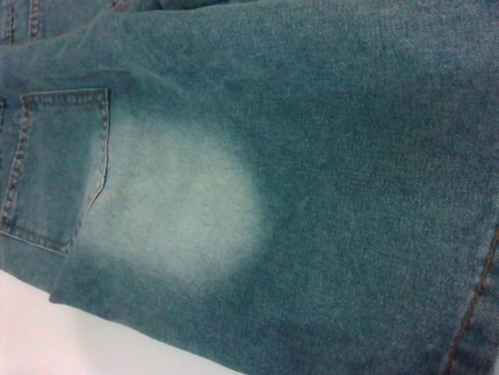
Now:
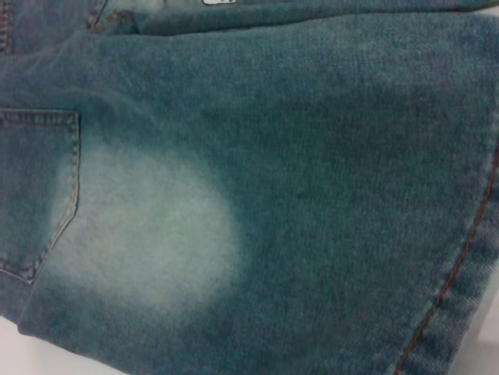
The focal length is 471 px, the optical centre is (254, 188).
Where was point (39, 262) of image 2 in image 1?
[75, 236]
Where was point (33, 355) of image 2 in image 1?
[68, 320]
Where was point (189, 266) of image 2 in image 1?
[212, 236]
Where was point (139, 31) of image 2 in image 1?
[162, 6]
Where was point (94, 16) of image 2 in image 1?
out of view
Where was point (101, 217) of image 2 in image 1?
[130, 189]
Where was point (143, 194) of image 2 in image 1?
[169, 166]
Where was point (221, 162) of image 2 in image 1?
[243, 134]
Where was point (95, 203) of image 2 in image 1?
[124, 176]
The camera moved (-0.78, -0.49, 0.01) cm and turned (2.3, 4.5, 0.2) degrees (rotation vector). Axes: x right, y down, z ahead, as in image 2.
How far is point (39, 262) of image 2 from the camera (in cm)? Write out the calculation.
Same point in image 1: (75, 236)
Lens distortion: small
Corrected for the turn = (75, 236) rotated by (-2.3, -4.5, -0.2) degrees = (30, 258)
Parallax in x = 30 - 39 = -9 px, too small to triangulate
Depth by eye ~ 30.8 cm
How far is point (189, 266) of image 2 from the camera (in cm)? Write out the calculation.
Same point in image 1: (212, 236)
Lens distortion: small
Corrected for the turn = (212, 236) rotated by (-2.3, -4.5, -0.2) degrees = (174, 256)
Parallax in x = 174 - 189 = -15 px
Pixels from centre = 174 - 254 = -80 px
Depth = (focal length * move right - pixels from centre * move ahead) / parallax = (471 * (-0.78) - (-80) * 0.01) / (-15) = (-367.38 - (-0.8)) / (-15) = -366.58 / (-15) = 24.4 cm
